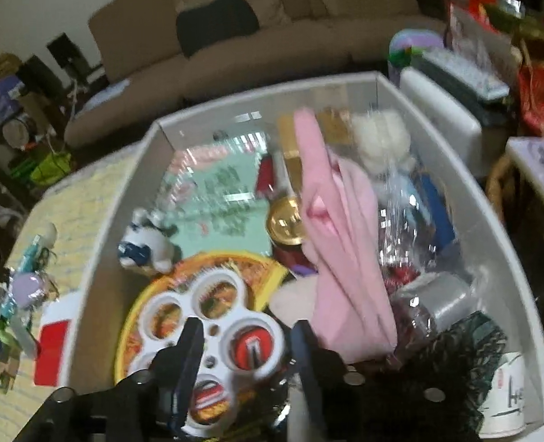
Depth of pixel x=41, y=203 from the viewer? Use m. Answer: Roughly 0.554 m from the viewpoint.
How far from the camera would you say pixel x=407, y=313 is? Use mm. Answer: Close to 120 mm.
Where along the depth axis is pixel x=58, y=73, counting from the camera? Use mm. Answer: Its depth is about 1280 mm.
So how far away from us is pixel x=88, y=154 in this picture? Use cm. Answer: Maybe 103.2 cm.
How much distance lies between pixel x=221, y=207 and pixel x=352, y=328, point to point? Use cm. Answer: Looks like 18.9 cm.
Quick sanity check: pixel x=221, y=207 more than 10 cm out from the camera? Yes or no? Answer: Yes
